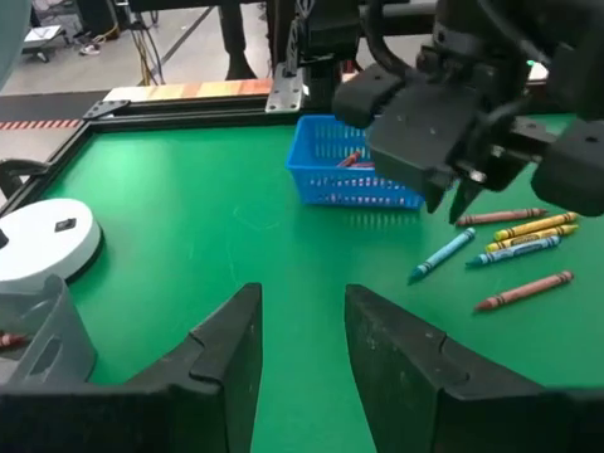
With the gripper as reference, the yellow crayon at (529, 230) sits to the right.
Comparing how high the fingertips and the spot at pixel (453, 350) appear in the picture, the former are higher.
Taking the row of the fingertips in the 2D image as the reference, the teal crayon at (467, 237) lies above it.
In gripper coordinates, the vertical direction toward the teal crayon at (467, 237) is down.
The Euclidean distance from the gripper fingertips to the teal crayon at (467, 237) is 32.3 cm.
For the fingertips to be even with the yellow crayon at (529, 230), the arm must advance 25.8 cm.
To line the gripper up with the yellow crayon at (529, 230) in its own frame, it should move 23.2 cm right and 7.4 cm down.
